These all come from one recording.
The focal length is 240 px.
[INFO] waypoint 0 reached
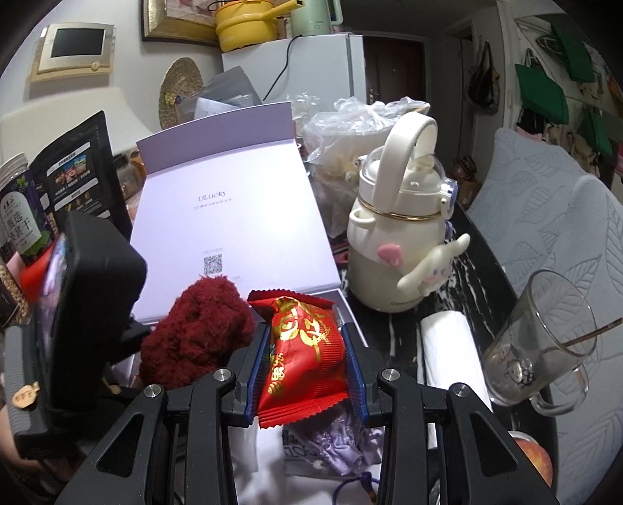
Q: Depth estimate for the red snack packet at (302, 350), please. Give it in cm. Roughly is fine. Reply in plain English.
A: Somewhere near 9 centimeters.
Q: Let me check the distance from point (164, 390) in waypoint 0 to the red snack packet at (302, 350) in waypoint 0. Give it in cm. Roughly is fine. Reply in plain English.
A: I get 6 centimeters.
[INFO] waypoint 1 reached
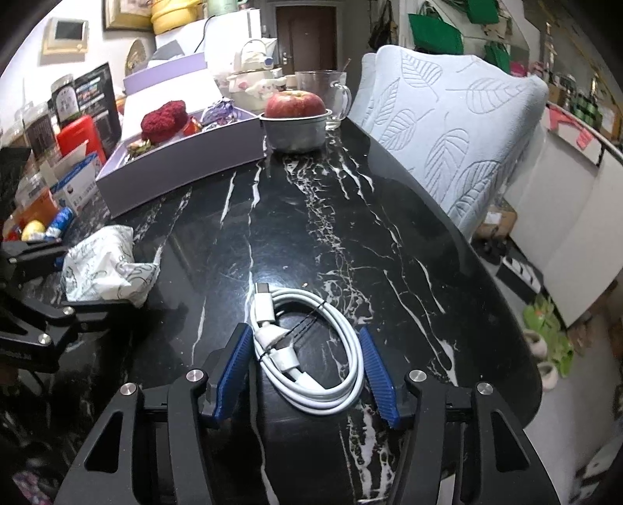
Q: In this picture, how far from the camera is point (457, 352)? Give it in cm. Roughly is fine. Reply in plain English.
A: That's 12 centimeters.
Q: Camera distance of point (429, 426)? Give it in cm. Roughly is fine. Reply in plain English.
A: It's 5 centimeters away.
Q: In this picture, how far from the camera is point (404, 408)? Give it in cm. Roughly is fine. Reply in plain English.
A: 6 centimeters or so.
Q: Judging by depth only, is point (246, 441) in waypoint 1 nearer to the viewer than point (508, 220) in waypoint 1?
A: Yes
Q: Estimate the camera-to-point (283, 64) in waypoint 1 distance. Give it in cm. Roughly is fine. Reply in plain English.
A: The camera is 267 centimeters from point (283, 64) in waypoint 1.
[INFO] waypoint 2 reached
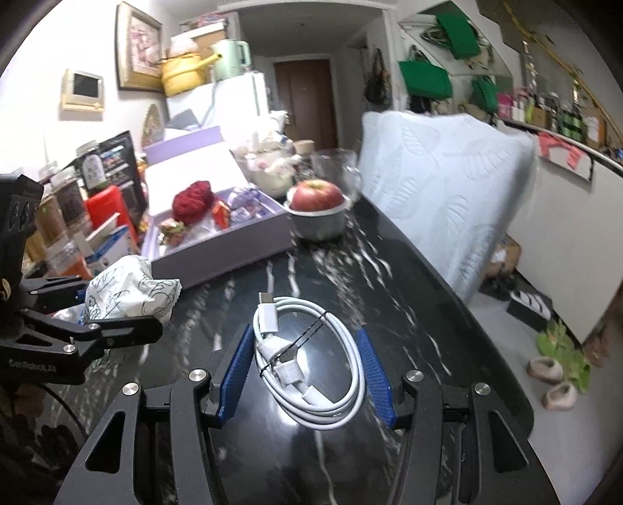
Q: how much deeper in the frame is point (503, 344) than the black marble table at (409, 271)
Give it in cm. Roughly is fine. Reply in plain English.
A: 56 centimeters behind.
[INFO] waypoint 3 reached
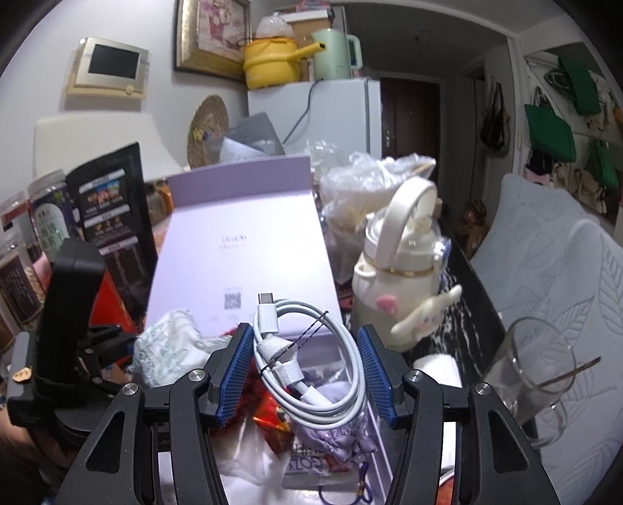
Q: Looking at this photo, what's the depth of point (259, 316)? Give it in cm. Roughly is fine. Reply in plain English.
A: Roughly 12 centimeters from the viewpoint.
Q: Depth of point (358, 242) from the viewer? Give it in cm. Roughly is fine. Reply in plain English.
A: Roughly 35 centimeters.
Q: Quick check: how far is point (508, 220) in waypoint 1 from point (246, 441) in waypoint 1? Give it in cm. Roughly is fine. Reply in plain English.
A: Roughly 164 centimeters.
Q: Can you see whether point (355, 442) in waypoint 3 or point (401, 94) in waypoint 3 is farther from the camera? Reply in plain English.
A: Point (401, 94) in waypoint 3 is the farther one.
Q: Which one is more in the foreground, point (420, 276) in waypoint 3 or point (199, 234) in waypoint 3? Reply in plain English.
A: Point (420, 276) in waypoint 3 is closest.
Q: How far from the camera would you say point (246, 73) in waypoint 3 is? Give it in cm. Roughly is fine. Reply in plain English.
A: It's about 69 centimeters away.
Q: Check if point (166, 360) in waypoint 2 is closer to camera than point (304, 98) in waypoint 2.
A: Yes
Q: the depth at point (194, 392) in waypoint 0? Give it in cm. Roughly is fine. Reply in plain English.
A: Around 7 centimeters.
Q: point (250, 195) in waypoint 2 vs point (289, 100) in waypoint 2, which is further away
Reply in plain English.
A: point (289, 100) in waypoint 2
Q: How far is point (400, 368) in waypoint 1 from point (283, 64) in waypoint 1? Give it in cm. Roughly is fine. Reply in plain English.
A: Close to 404 centimeters.
